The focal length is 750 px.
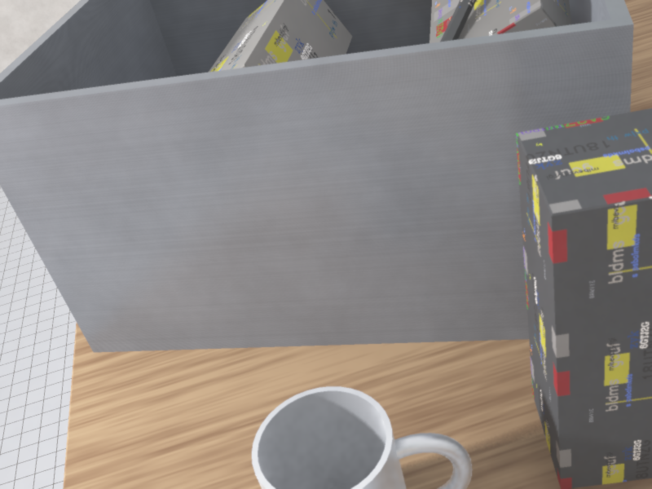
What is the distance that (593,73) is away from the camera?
394mm

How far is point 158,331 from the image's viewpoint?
576 mm

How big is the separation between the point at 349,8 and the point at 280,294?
306 mm

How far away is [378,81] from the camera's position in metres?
0.416

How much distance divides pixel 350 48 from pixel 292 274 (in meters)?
0.293

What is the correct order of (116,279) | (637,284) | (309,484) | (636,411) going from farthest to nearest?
(116,279) > (309,484) > (636,411) > (637,284)

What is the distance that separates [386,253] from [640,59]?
1.551ft

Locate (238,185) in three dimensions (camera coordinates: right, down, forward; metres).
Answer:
(-0.056, -0.038, 0.477)

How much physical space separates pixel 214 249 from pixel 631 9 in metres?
0.654

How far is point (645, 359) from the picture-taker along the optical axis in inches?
14.23

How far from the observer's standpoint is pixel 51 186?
1.647ft

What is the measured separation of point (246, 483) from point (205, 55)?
0.441 meters

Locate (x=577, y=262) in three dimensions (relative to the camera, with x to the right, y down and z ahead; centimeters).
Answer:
(10.9, 0.8, 32.5)

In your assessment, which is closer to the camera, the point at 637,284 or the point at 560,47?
the point at 637,284

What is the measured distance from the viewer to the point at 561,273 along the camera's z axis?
32.9 centimetres

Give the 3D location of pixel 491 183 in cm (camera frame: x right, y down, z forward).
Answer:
(9.9, -3.6, 44.6)

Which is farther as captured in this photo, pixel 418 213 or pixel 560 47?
pixel 418 213

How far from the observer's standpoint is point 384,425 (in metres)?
0.384

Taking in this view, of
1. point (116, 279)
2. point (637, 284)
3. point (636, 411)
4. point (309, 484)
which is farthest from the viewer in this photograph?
point (116, 279)

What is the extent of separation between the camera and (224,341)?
572 millimetres

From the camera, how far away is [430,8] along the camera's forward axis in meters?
0.681

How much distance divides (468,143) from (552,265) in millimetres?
126
